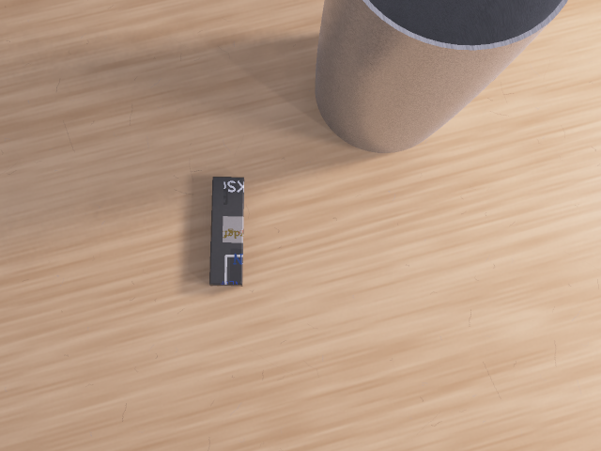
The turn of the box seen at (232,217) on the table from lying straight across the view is 90 deg.
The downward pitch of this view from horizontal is 76 deg.
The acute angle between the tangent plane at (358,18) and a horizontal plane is 90 deg.
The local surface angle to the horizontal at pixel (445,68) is 90 deg.
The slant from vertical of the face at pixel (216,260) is 89 deg.
